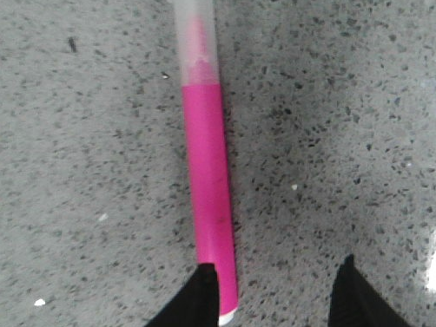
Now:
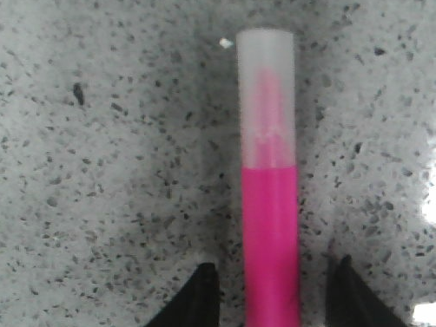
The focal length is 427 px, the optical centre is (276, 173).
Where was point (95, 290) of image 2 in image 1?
[90, 188]
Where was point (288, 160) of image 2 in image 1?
[211, 78]
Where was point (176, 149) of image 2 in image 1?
[140, 80]
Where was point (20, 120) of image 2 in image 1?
[33, 66]
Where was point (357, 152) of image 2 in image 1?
[263, 73]
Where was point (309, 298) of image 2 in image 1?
[238, 185]
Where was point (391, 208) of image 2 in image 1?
[289, 113]
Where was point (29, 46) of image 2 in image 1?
[37, 13]
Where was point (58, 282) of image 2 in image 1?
[65, 184]
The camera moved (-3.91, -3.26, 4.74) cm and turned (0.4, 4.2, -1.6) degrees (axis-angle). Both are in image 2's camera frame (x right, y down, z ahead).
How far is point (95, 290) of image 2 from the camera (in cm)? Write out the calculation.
Same point in image 1: (90, 188)
Lens distortion: small
Without the rotation = (90, 188) rotated by (-0.4, -4.2, 1.6) degrees = (51, 186)
Disparity in y = 186 − 290 = -104 px
Pixels from centre = 186 − 173 = 13 px
Depth = (focal length × move down − pixels from centre × move ahead) / disparity = (427 × (-3.26) − 13 × 4.74) / (-104) = (-1392.02 − 61.62) / (-104) = -1453.64 / (-104) = 14.0 cm
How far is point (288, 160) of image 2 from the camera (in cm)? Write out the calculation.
Same point in image 1: (211, 78)
Lens distortion: small
Without the rotation = (211, 78) rotated by (-0.4, -4.2, 1.6) degrees = (181, 78)
Disparity in x = 181 − 288 = -107 px
Pixels from centre = 181 − 276 = -95 px
Depth = (focal length × move right − pixels from centre × move ahead) / disparity = (427 × (-3.91) − (-95) × 4.74) / (-107) = (-1669.57 − (-450.3)) / (-107) = -1219.27 / (-107) = 11.4 cm
